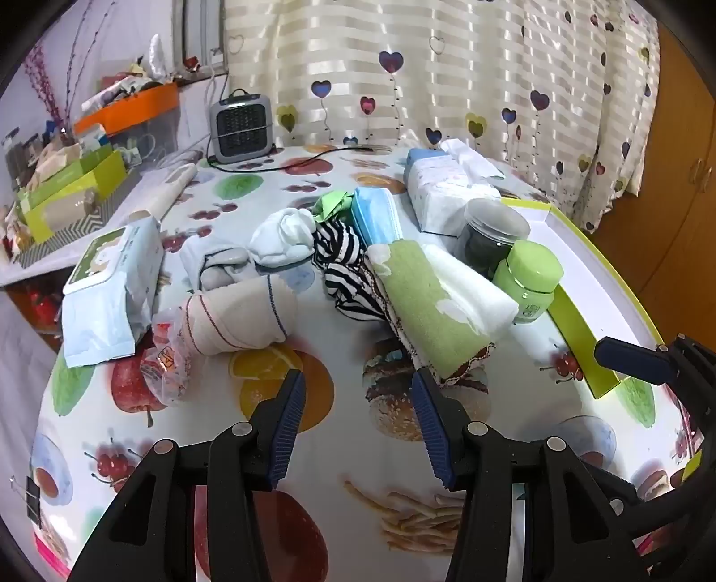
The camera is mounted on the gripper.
Query: Judging by the image, how wide do you think the beige cloth at column 252, row 314 is? Reply in plain English.
Result: Around 4.3 cm, I'd say.
Query: how far away is the green towel at column 436, row 326 from the black-and-white striped cloth at column 339, row 255
Reply in plain English.
Result: Somewhere around 10.3 cm.
